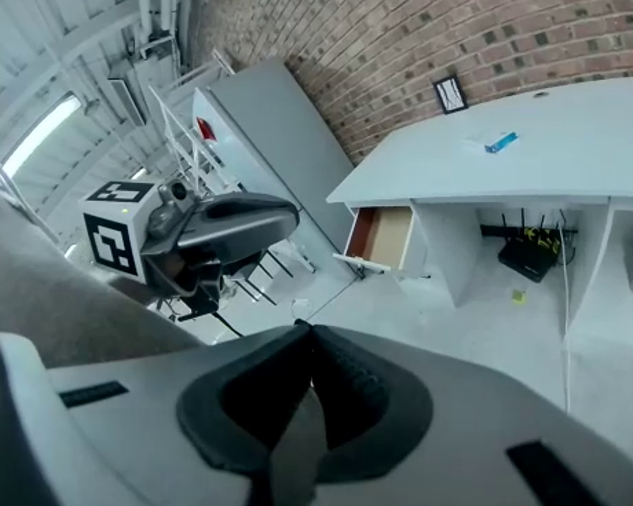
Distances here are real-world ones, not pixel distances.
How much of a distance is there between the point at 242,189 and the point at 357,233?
1017 mm

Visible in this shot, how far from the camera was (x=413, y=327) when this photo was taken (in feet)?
3.32

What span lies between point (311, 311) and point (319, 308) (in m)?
0.07

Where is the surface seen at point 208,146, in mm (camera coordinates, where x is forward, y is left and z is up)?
(1272, 784, 750)

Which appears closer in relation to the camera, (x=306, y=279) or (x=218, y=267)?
(x=218, y=267)

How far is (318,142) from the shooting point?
1166 millimetres

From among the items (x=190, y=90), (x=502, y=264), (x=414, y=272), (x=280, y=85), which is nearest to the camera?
(x=414, y=272)

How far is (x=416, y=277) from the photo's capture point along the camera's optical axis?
0.70m

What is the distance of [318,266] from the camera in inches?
69.74

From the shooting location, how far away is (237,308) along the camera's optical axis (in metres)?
2.28

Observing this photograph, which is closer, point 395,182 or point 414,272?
point 395,182

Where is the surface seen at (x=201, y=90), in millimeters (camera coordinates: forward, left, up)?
(759, 575, 787)

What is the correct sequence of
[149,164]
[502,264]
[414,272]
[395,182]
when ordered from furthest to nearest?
[149,164] > [502,264] > [414,272] > [395,182]

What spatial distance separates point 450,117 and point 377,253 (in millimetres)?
666

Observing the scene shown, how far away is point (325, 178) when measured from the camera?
1.23 meters

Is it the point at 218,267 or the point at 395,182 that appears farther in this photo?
the point at 395,182

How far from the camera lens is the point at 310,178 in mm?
1173

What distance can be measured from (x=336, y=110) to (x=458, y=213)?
939 millimetres

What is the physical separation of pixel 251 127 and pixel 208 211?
999 mm

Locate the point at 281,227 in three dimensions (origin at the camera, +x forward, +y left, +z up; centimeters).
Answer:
(17.2, 3.0, 2.1)

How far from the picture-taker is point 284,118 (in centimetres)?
102.3

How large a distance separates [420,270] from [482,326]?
46.6 cm

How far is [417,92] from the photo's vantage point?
0.73m
